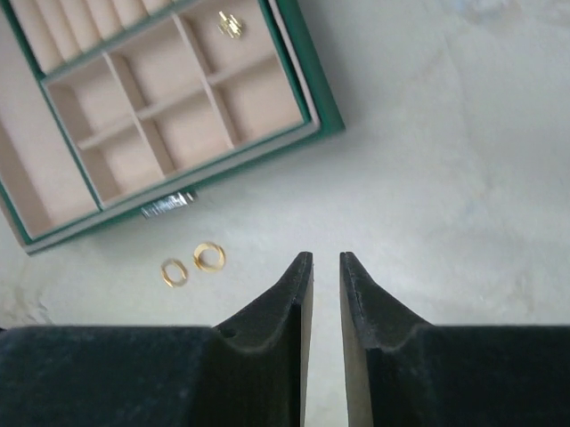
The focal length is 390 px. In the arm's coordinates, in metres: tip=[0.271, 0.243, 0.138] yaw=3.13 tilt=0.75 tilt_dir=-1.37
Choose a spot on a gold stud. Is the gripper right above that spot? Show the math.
Gold stud: pixel (232, 27)
Going straight down, the gripper lands at: (362, 211)
Gap right in the image ≈ -0.069 m
Gap up in the image ≈ 0.110 m
Image right, in the arm's axes = (cos(yaw), sin(yaw)) = (cos(3.13), sin(3.13)) = (-1.000, 0.012)
Image up, in the arm's axes = (-sin(yaw), cos(yaw)) = (-0.012, -1.000)
Move = gap right × image right + gap up × image up = -0.069 × (-1.000, 0.012) + 0.110 × (-0.012, -1.000) = (0.068, -0.111) m
Goal = tip + move = (0.271, 0.243) + (0.068, -0.111) = (0.339, 0.132) m
Distance to move = √(0.068² + (-0.111)²) = 0.130 m
Lined up (within 0.02 m)? 0.130 ≥ 0.02, so no
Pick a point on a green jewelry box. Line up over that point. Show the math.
Green jewelry box: pixel (118, 97)
Going straight down, the gripper lands at: (362, 211)
Gap right in the image ≈ -0.148 m
Gap up in the image ≈ 0.075 m
Image right, in the arm's axes = (cos(yaw), sin(yaw)) = (cos(3.13), sin(3.13)) = (-1.000, 0.012)
Image up, in the arm's axes = (-sin(yaw), cos(yaw)) = (-0.012, -1.000)
Move = gap right × image right + gap up × image up = -0.148 × (-1.000, 0.012) + 0.075 × (-0.012, -1.000) = (0.147, -0.077) m
Goal = tip + move = (0.271, 0.243) + (0.147, -0.077) = (0.418, 0.166) m
Distance to move = √(0.147² + (-0.077)²) = 0.166 m
Lined up before the move (within 0.02 m)? 0.166 ≥ 0.02, so no
